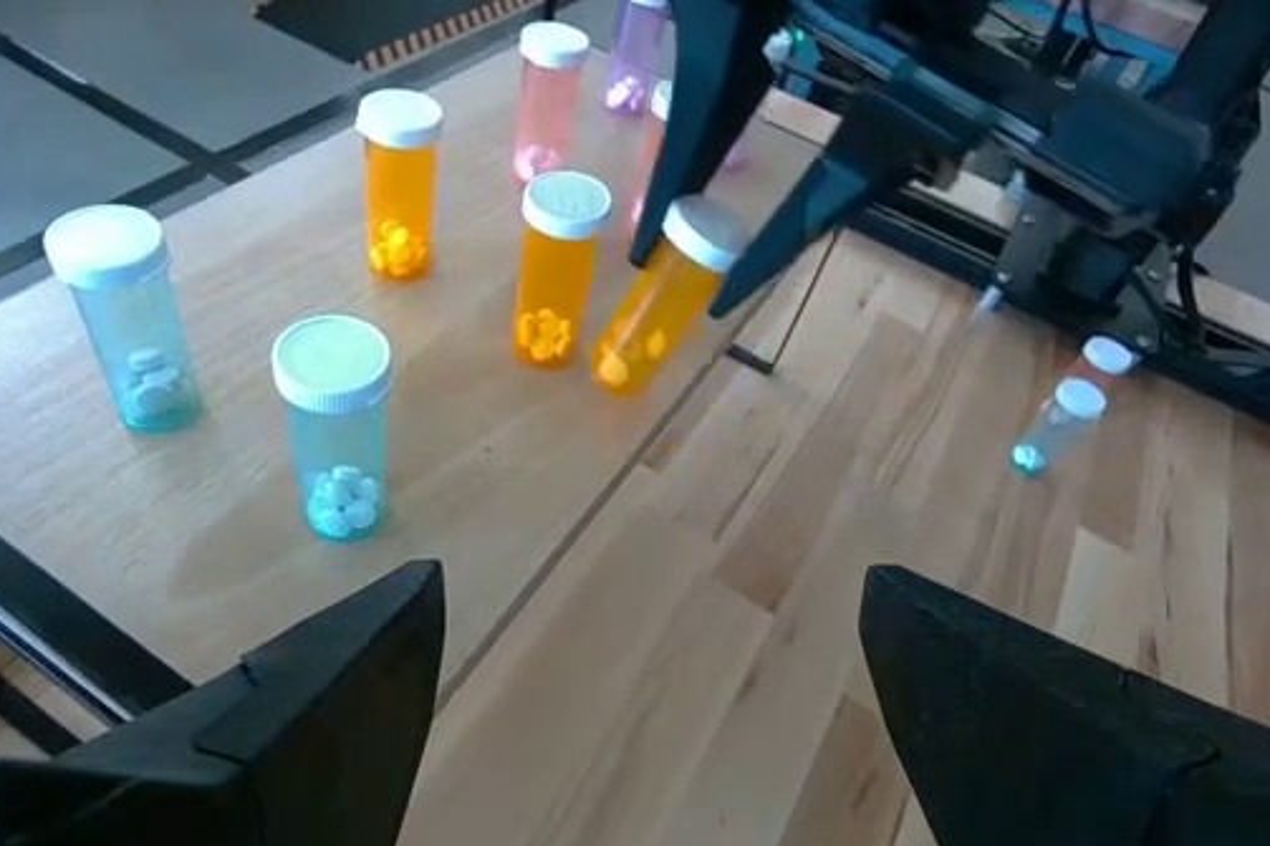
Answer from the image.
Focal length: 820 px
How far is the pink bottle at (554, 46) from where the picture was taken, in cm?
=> Approx. 31.9 centimetres.
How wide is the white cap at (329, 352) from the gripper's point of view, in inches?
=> Approx. 1.0 inches.
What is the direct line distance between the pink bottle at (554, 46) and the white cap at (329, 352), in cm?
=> Approx. 19.4 centimetres.
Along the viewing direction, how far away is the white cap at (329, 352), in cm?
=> Approx. 18.9 centimetres.
